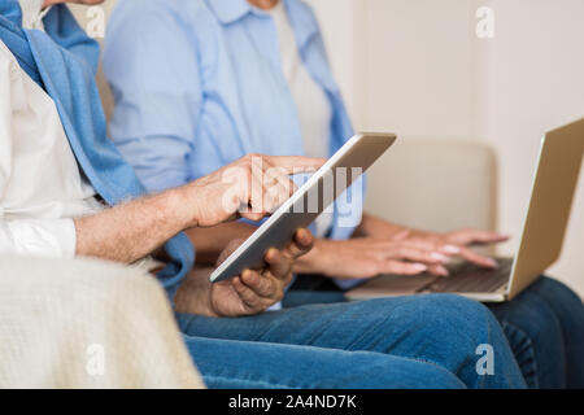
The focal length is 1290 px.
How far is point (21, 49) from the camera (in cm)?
135.0
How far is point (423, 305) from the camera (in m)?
1.347
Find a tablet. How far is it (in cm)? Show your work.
Pixel: (306, 202)
Endpoints: (212, 282), (392, 134)
Apparent span = √((392 - 212)² + (282 - 134)²) = 233 px
Real span ≈ 23.0 cm
Distance = focal length × real span / apparent span = 1290 × 23.0 / 233 = 127.3 cm
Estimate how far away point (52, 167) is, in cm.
132.8
